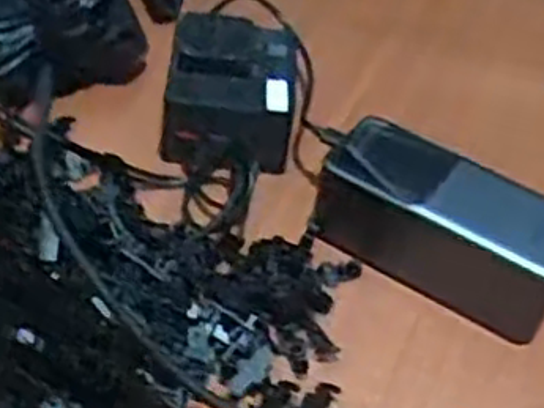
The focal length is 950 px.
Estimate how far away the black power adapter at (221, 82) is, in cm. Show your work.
Opposite edges: (187, 13), (187, 163)
Physical span ≈ 8.5 cm
Apparent span = 163 - 13 = 150 px
Distance = focal length · physical span / apparent span = 950 · 8.5 / 150 = 53.8 cm
